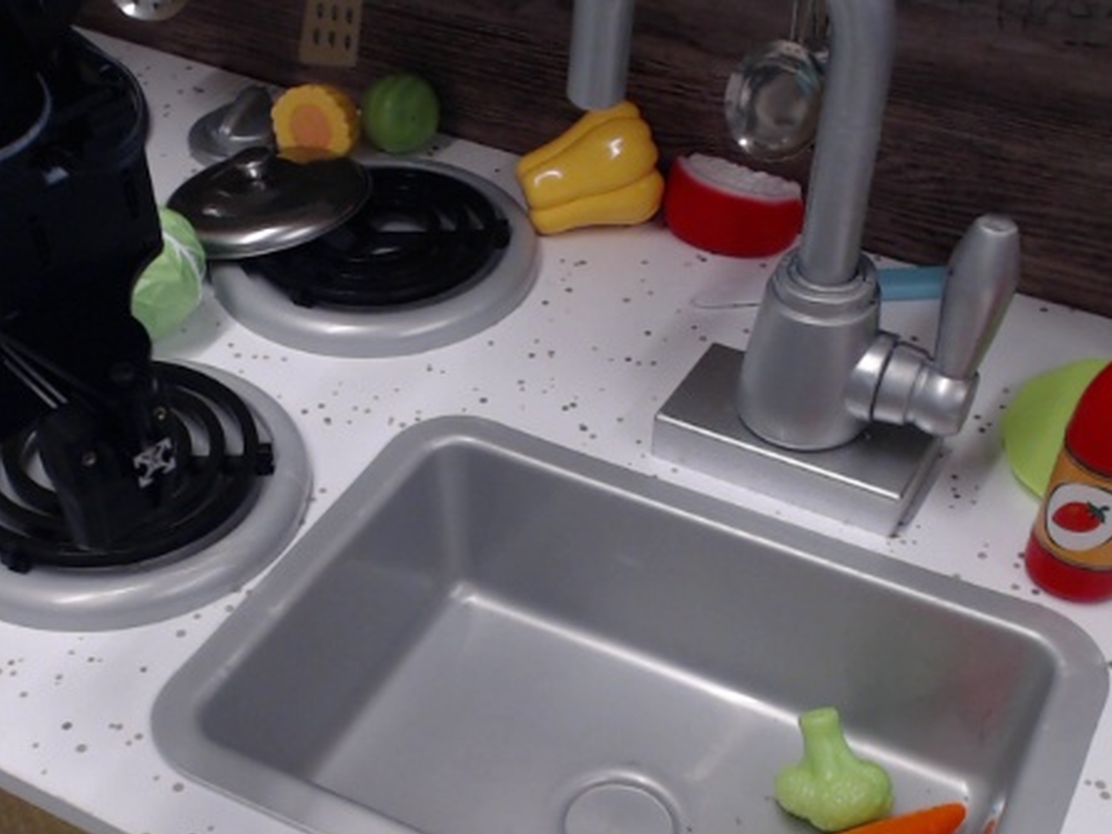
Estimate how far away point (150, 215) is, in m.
0.350
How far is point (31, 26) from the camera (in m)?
0.294
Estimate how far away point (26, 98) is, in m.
0.314
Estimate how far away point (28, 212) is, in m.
0.325
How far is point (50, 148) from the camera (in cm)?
31.9
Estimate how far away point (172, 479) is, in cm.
37.5
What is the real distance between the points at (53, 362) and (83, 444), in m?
0.020
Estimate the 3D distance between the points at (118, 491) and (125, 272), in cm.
5.5
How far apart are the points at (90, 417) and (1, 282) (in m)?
0.034
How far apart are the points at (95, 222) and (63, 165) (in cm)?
1.8
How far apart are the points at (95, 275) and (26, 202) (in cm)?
2.9
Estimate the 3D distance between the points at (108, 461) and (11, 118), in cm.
7.9
